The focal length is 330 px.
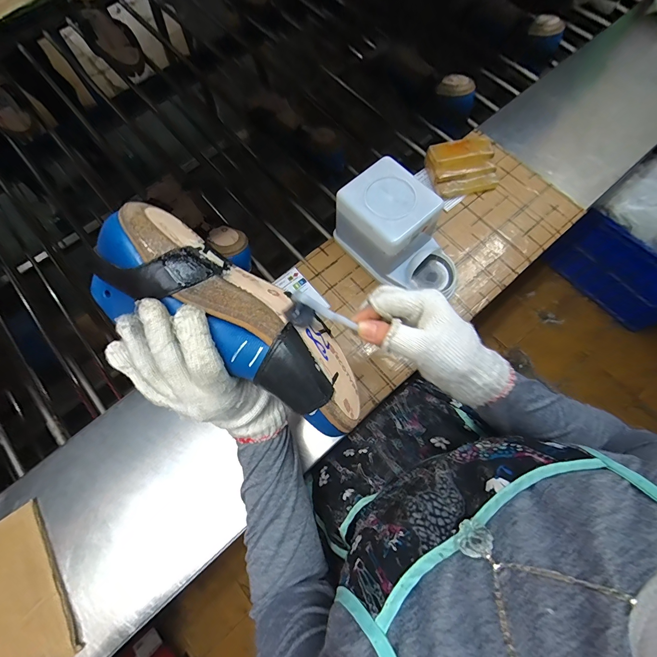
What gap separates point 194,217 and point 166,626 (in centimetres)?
119.5

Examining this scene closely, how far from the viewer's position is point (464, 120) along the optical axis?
2.145 ft

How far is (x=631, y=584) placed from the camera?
14.8cm

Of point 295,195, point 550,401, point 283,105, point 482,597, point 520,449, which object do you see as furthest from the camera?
point 295,195

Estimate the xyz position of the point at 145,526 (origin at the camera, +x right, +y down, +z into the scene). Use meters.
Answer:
(-0.222, 0.240, 0.401)

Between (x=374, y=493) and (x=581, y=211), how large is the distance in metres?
0.544

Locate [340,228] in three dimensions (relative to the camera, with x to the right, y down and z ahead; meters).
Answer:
(0.018, -0.145, 0.479)

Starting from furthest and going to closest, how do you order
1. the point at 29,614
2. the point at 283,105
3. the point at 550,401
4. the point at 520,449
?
the point at 283,105 → the point at 29,614 → the point at 550,401 → the point at 520,449

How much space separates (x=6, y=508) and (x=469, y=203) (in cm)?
77.1

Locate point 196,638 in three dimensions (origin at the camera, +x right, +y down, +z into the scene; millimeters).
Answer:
(-406, 951, 1016)

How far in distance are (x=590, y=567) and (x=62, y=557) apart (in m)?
0.525

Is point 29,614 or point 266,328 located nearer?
point 266,328

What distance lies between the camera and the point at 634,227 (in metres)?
1.066

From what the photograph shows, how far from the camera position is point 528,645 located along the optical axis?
0.143 meters

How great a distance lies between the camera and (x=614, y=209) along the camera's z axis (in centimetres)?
106.8

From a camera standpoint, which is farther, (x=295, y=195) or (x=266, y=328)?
(x=295, y=195)

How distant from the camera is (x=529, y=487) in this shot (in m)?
0.214

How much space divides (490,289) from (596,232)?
3.243ft

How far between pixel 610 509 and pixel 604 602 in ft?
0.166

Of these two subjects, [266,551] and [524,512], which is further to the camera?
[266,551]

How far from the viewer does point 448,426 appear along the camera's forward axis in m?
0.480

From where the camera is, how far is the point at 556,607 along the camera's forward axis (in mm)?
150

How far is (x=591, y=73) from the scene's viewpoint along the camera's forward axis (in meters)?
0.731
